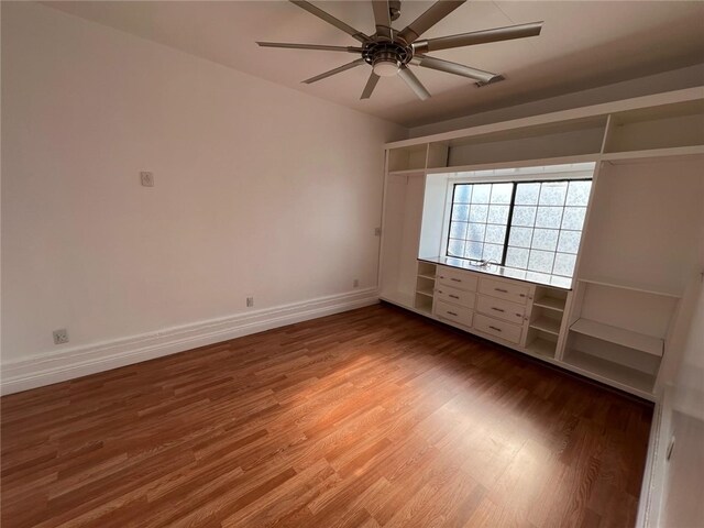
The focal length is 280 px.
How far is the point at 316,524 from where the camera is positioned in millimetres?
1290

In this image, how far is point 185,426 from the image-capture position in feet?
5.98

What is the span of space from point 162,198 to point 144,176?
0.21 meters

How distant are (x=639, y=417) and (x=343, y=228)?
3.25 meters

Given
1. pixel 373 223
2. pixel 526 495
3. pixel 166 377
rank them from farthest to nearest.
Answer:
pixel 373 223, pixel 166 377, pixel 526 495

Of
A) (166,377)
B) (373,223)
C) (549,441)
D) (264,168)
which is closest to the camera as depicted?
(549,441)

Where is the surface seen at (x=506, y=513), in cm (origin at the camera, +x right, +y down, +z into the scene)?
(76, 122, 138)

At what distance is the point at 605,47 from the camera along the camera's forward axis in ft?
6.42

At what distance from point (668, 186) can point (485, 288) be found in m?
1.61

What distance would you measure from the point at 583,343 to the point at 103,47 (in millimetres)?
4791

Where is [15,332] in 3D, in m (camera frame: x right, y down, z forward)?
(-2.42, 0.49, 2.01)

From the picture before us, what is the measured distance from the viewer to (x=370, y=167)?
3.87m

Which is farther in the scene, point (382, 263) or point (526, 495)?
point (382, 263)

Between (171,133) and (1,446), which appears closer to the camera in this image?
(1,446)

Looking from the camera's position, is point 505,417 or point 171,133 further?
point 171,133

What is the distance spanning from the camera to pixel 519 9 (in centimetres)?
163

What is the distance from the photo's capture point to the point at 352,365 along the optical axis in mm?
2588

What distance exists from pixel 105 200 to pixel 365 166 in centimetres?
280

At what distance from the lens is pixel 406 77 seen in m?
1.82

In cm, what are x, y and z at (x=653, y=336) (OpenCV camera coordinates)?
(255, 61, 236)

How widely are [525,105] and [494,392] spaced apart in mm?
2913

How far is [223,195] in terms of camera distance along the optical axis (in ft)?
9.04

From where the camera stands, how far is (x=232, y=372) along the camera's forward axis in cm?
242
